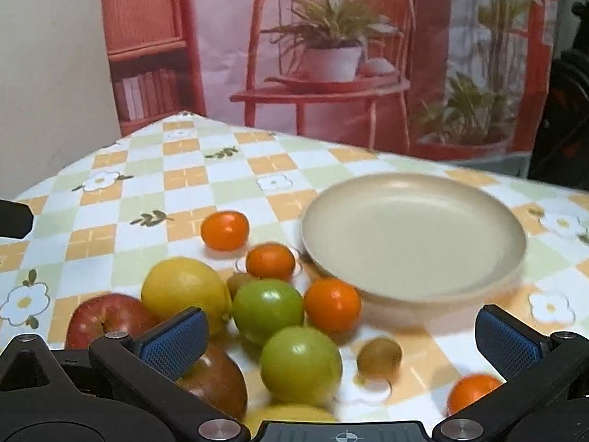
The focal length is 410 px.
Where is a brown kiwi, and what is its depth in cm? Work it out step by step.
Pixel: (380, 357)
Edges: (357, 356), (401, 360)
Apparent span = sqrt((401 - 357)**2 + (360 - 356)**2) = 44 px
Actual span ~ 2.7 cm
Depth = focal length * actual span / apparent span = 410 * 2.7 / 44 = 25.2 cm
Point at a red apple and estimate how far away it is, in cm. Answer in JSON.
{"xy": [110, 318], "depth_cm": 20.7}
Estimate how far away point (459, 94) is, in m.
1.11
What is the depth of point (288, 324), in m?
0.24
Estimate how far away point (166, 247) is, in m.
0.36
